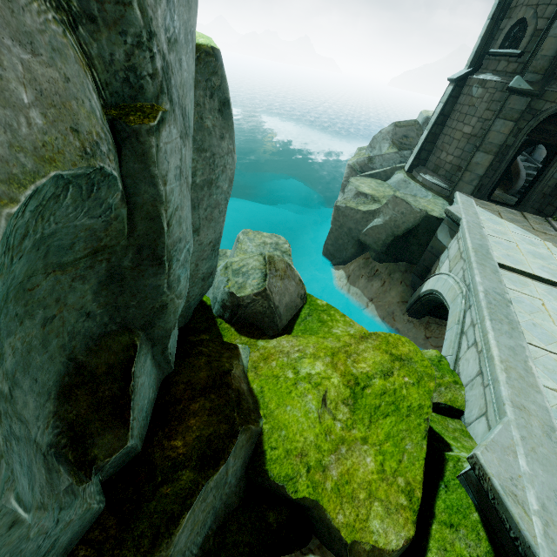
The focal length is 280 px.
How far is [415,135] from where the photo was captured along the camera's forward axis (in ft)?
56.9

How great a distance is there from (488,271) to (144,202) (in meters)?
8.03

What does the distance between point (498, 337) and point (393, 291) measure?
25.5 feet

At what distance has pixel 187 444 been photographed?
2.79m

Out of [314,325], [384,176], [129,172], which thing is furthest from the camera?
[384,176]

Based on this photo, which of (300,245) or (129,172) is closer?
(129,172)

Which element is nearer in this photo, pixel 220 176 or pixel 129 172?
pixel 129 172

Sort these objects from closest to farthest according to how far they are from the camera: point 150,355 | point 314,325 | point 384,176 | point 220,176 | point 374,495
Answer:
point 150,355
point 374,495
point 220,176
point 314,325
point 384,176

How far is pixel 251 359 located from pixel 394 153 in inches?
659

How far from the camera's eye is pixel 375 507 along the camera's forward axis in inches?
130

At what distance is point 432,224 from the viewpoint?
11.2 metres

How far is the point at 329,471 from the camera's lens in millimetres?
3447

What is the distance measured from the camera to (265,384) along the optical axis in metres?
4.05

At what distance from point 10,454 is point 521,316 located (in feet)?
26.3

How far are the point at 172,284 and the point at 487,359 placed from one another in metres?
5.33

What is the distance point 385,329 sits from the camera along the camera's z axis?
12234 mm

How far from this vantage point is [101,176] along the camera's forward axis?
1391 millimetres

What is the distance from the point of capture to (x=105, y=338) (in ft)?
7.79

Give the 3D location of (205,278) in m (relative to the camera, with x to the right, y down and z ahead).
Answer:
(-1.31, -0.01, 5.03)

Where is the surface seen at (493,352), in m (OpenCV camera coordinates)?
(3.69, 1.28, 4.79)

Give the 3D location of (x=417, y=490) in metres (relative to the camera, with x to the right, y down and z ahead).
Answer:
(1.75, 2.68, 3.52)

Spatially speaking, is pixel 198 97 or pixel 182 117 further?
pixel 198 97

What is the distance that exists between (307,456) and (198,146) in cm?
416
